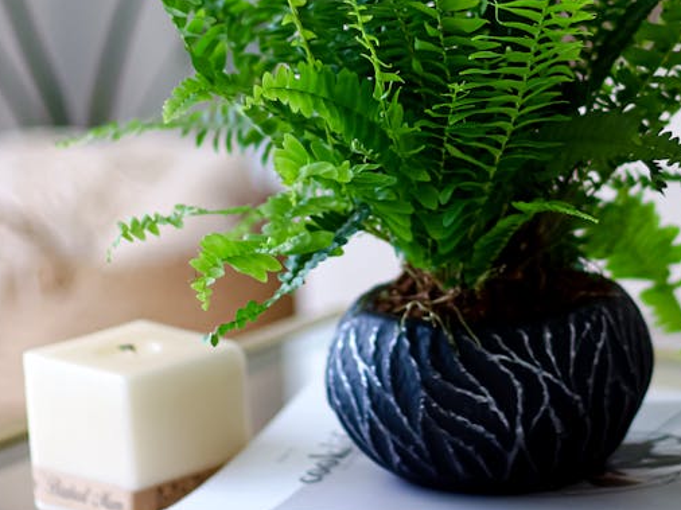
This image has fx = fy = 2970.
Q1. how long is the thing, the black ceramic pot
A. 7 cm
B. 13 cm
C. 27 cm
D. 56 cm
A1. B

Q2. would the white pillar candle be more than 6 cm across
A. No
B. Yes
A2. B

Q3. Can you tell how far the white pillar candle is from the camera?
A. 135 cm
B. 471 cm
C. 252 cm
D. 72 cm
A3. A

